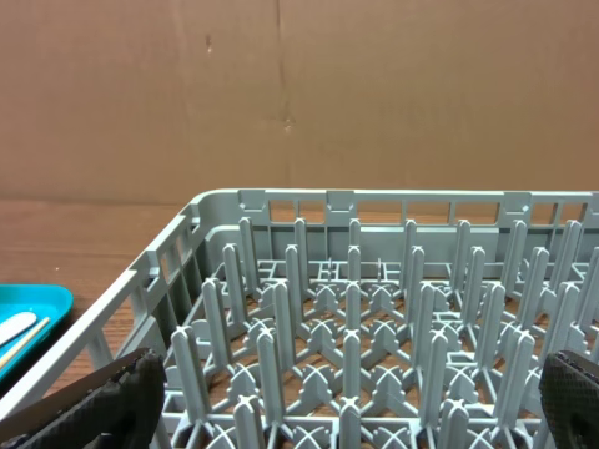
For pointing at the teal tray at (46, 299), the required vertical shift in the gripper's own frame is down.
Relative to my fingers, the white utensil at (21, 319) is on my left.
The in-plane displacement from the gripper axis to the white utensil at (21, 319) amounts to 31.4 cm to the left and 17.0 cm down.
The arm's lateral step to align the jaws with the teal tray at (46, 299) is 31.0 cm to the left.
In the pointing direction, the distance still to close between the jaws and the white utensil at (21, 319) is 23.2 cm.
